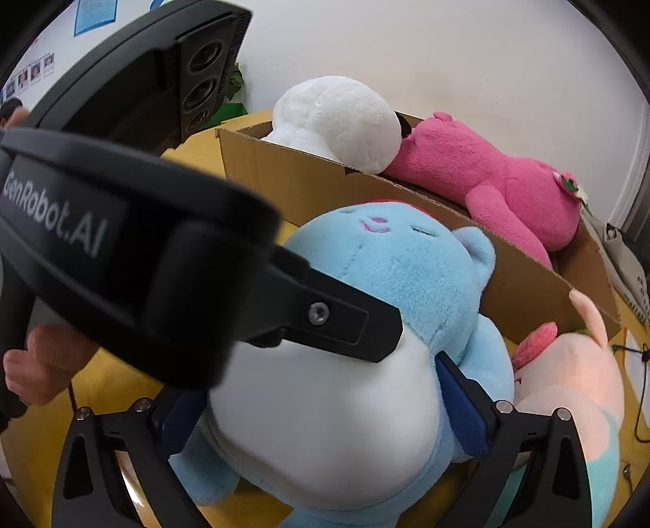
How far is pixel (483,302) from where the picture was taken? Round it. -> 16 centimeters.
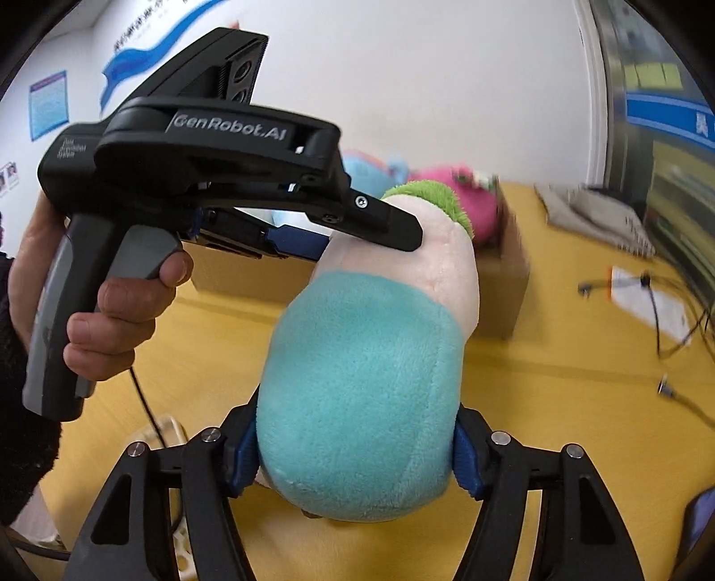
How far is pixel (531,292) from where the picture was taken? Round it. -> 30 centimeters.
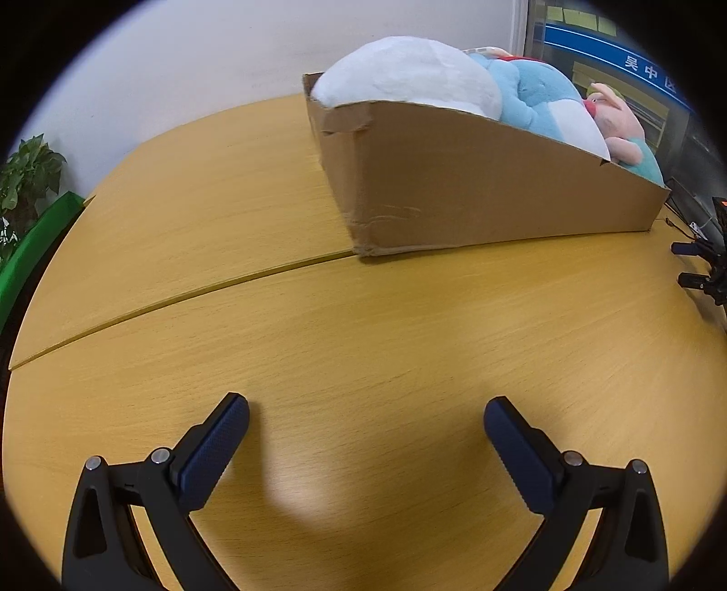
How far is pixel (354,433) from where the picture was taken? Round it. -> 14 centimeters.
